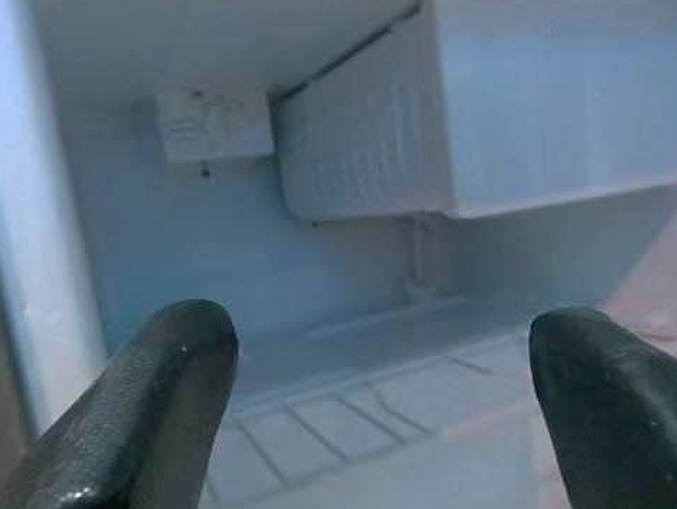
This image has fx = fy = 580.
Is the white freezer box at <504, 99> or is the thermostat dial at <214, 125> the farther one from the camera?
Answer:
The thermostat dial.
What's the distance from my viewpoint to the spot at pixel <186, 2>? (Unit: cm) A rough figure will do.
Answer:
Approx. 25 cm.
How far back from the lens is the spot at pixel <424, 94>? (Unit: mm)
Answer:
Approx. 289 mm.
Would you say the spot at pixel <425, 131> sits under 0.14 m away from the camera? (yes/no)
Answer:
No.
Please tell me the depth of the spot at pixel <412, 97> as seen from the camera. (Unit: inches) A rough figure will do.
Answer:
Approx. 12 in.
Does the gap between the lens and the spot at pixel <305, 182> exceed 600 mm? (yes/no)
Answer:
No.
